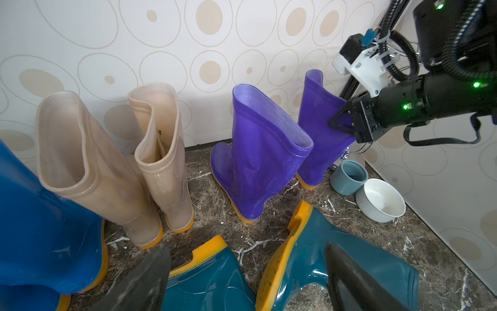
**In order to align with the purple boot at column 254, row 167, should the arm translate left or right?**
Going by the photo, right.

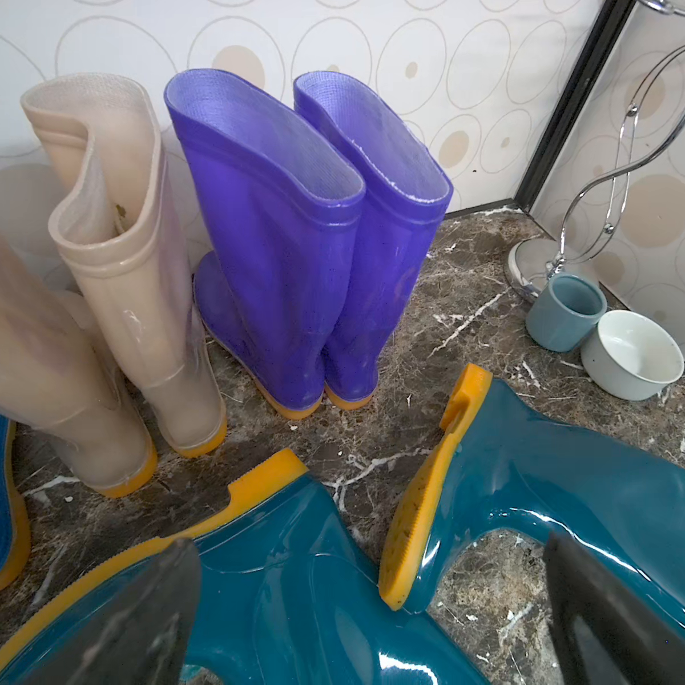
**In order to align with the teal boot at column 520, row 472, should the arm translate left or right?**
Going by the photo, right.

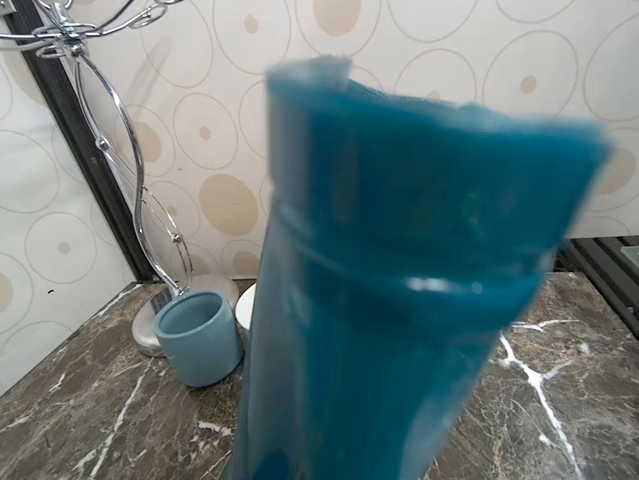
**In order to align with the chrome hook stand at column 60, row 38, should the arm translate left or right?**
Going by the photo, left.

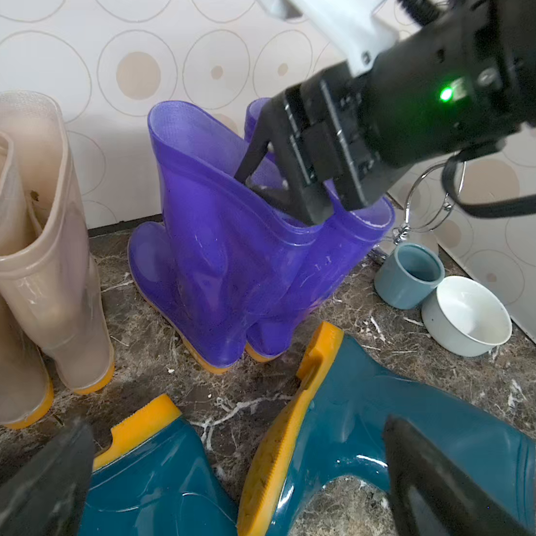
**In order to align with the purple boot at column 216, row 264, should the arm translate left or right?**
Going by the photo, left.

